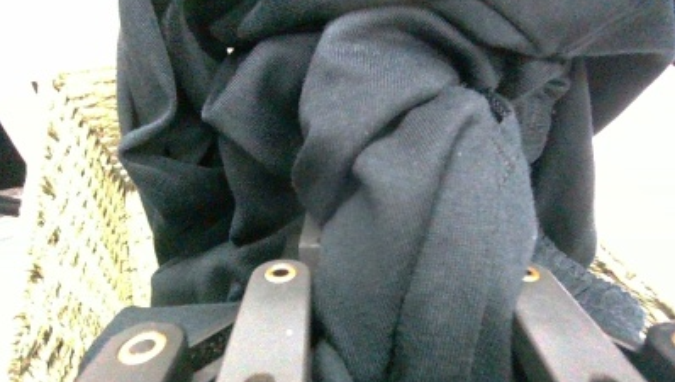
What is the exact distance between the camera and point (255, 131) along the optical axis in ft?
0.302

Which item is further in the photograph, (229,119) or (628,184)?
(628,184)

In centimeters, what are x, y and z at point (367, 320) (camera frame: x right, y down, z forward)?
(0.5, 2.2, 6.3)

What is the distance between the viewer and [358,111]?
70 millimetres

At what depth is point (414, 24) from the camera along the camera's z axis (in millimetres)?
71

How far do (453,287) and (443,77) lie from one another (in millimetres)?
41

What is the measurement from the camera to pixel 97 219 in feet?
0.799

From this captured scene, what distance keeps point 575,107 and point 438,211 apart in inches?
2.39

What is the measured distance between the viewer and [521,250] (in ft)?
0.220

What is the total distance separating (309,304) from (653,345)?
56mm

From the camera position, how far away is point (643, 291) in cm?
17.0

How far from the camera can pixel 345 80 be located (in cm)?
7.2

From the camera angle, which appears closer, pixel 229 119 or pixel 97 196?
pixel 229 119

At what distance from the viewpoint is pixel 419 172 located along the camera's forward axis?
2.56 inches

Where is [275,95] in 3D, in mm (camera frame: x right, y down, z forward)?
(-15, -23, 90)

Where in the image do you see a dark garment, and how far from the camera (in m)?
[411, 201], 0.064 m

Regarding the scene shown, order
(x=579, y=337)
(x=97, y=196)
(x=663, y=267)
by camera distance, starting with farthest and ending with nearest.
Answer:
1. (x=663, y=267)
2. (x=97, y=196)
3. (x=579, y=337)
